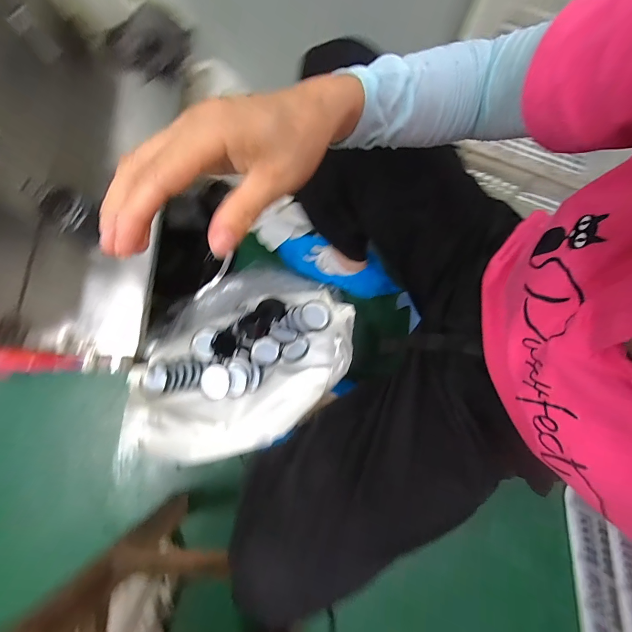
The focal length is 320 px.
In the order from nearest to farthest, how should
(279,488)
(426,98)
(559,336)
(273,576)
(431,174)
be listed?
(559,336)
(426,98)
(273,576)
(279,488)
(431,174)

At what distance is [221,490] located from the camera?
0.756 meters

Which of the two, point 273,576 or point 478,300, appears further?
point 478,300

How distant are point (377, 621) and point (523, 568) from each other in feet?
1.076

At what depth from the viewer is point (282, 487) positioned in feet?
1.156

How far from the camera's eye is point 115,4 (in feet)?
1.578

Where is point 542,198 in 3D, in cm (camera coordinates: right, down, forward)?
(31.8, -16.5, 45.6)

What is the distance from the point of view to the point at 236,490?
2.493 feet

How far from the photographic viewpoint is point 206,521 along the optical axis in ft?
2.262

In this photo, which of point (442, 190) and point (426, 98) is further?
point (442, 190)

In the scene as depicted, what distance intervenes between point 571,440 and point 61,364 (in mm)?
532

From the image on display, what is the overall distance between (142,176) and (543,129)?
258mm

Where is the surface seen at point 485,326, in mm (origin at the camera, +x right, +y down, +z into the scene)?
(176, 11, 338)

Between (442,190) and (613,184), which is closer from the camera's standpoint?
(613,184)

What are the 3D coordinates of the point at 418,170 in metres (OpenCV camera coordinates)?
(0.146, -0.206, 0.461)

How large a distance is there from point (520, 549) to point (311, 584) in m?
0.657

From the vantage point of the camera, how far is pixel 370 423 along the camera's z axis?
402 millimetres

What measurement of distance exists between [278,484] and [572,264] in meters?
0.334

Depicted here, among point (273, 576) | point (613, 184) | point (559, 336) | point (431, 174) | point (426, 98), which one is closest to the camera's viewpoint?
point (613, 184)

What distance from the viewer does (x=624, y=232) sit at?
185mm

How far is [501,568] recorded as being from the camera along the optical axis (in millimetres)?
684

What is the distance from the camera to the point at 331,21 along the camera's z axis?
0.570 meters

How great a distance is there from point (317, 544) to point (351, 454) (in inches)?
3.86
